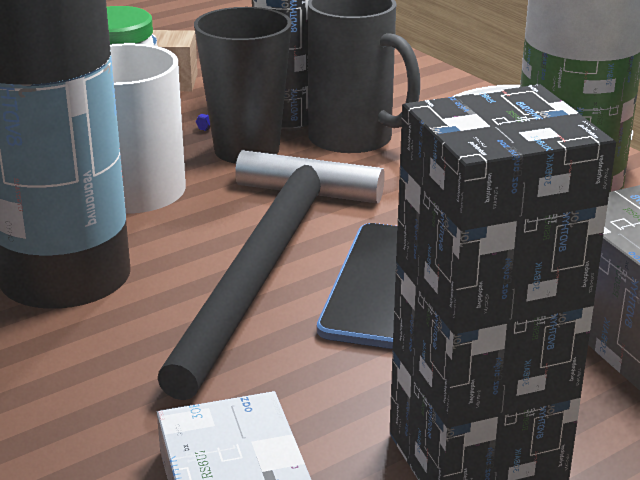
Operator: Guess how far the box at 495,282 is from the lens. Report lengths in centimetres.
Robot: approximately 53.5 centimetres
Operator: Please verify whether the lens is less than 200 centimetres from the hammer at 260,254. Write 1 for yes and 0 for no.
Robot: 1
Operator: How far away from the viewer does the mug at 355,74 sit, in centimetres?
Robot: approximately 92.9 centimetres
Operator: Where along the depth axis is the cup at 244,77, counting from the camera, in centimetres?
Robot: approximately 90.0 centimetres
Operator: Which is nearer to us in this shot, the spot at 210,24 or the spot at 51,369?
Robot: the spot at 51,369
Operator: Please determine how far apart the mug at 355,74 and the box at 495,282 are. Report lengths in centimetres.
Robot: approximately 42.4 centimetres
Operator: Tell me how far into the scene the spot at 379,108 sits, measured from the camera. Report lengths in centimetres.
Robot: approximately 95.2 centimetres
Operator: Depth of the spot at 382,347 from the viewer, in centimetres?
Robot: approximately 72.5 centimetres
